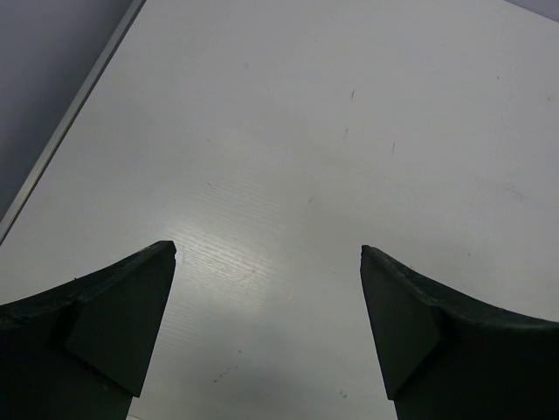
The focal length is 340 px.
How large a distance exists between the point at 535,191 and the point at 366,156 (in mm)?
233

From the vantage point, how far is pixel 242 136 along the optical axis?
411 millimetres

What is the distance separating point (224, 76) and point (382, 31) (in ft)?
0.77

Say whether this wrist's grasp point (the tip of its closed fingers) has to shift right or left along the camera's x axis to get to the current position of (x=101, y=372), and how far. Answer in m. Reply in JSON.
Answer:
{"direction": "left", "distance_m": 0.041}

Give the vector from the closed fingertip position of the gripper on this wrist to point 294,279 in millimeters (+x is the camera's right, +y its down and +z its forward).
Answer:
(23, 56, 229)

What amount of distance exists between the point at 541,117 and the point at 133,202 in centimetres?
55.0

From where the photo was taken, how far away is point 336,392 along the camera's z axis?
35.5cm

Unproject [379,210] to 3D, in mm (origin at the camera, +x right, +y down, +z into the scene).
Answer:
(120, -3, 410)

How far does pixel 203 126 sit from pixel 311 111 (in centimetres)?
13.4

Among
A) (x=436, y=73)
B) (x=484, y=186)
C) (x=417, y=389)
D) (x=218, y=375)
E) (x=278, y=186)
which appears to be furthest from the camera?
(x=436, y=73)

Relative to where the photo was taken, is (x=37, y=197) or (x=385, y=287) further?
(x=37, y=197)

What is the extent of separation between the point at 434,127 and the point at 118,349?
1.496 feet

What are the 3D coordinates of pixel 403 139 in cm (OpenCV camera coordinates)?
(15.8, -9.4, 43.8)

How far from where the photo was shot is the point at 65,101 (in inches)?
16.40

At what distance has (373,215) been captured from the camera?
1.337ft

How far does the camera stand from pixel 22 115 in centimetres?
38.2

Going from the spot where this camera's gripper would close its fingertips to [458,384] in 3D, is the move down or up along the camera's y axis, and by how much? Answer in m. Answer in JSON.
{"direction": "down", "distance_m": 0.018}

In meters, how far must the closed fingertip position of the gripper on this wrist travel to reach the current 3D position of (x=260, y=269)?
0.23

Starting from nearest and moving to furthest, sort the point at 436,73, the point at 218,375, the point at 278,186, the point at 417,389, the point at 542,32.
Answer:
the point at 417,389
the point at 218,375
the point at 278,186
the point at 436,73
the point at 542,32

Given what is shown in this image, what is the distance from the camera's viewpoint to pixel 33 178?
37.0 cm

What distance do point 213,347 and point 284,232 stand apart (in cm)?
14.3

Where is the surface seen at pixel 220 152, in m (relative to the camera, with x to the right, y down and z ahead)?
(-0.069, -0.071, 0.402)

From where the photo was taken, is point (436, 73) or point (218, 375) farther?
point (436, 73)

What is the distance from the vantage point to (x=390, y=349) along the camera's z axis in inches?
4.23

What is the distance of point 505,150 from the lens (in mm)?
454

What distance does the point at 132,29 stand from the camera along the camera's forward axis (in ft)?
1.41
